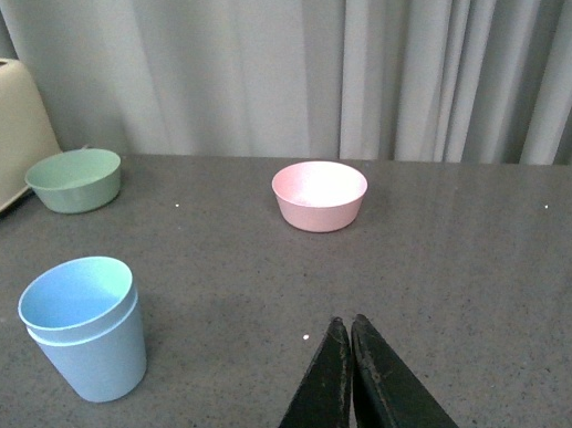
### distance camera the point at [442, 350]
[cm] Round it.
Maybe 38 cm.

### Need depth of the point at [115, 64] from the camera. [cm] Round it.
It's roughly 71 cm from the lens.

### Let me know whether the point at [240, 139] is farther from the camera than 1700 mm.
no

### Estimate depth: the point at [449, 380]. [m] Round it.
0.36 m.

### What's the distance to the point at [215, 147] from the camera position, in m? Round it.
It's 0.78 m away.

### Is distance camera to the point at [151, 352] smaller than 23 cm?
no

